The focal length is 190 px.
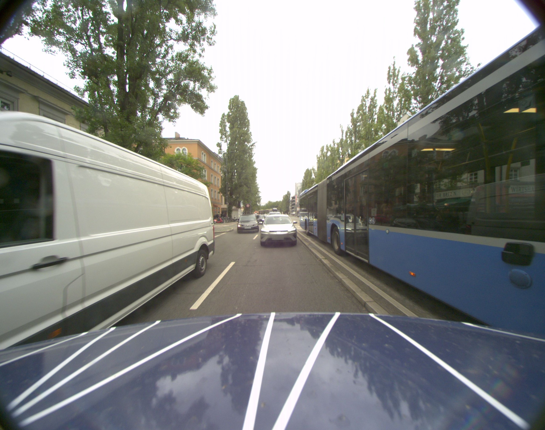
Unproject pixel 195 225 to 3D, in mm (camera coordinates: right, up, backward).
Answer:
(-1896, -212, -4632)

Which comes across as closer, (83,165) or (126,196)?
(83,165)

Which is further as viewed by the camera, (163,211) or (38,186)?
(163,211)

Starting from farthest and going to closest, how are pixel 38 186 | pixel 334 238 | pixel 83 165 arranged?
pixel 334 238
pixel 83 165
pixel 38 186

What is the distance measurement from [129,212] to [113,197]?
29 cm

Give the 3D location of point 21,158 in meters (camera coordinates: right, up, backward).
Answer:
(-2.05, 0.47, -1.55)

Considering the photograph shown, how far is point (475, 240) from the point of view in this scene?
184 centimetres

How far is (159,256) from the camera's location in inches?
122

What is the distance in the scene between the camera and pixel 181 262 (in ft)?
12.6

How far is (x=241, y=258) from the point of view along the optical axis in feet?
24.1

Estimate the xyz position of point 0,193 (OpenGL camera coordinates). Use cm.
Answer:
(-230, 20, -161)

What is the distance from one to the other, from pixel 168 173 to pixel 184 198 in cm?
3825

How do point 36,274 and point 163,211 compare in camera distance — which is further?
point 163,211

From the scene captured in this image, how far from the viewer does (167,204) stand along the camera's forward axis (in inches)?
139

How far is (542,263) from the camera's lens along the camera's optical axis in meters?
1.39

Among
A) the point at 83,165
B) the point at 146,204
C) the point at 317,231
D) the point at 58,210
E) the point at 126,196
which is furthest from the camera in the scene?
the point at 317,231

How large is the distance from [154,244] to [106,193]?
3.34 ft

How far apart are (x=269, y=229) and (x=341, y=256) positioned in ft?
12.2

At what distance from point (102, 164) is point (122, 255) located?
112cm

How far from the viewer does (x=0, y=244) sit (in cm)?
144

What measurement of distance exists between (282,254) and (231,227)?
52.2 ft

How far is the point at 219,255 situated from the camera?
8125 millimetres

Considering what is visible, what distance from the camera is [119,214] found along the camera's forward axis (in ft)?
7.96
